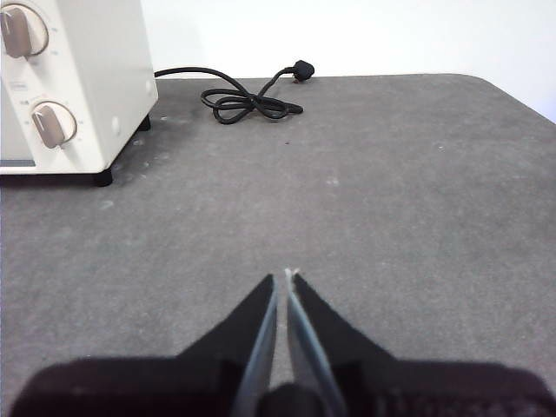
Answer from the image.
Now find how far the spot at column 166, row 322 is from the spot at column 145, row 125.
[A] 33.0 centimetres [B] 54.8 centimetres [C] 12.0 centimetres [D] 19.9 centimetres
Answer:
[A]
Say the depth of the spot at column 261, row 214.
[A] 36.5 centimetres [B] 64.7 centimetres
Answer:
[A]
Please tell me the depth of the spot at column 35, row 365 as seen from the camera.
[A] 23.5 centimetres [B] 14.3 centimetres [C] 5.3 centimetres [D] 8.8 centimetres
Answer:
[A]
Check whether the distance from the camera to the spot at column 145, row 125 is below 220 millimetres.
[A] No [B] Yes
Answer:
[A]
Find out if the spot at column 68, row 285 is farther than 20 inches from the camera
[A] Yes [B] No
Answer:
[B]
